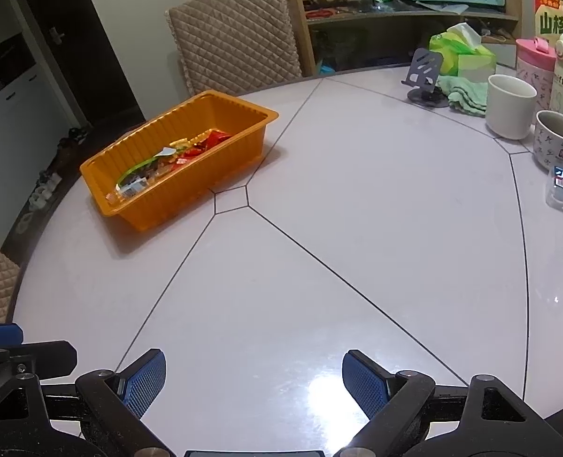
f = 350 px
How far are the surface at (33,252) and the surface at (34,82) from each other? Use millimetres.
About 2759 mm apart.
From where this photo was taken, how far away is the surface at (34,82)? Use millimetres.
It's roughly 2266 mm from the lens.
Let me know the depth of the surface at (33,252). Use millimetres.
It's about 500 mm away.
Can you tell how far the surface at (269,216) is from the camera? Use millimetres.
The surface at (269,216) sits about 437 mm away.
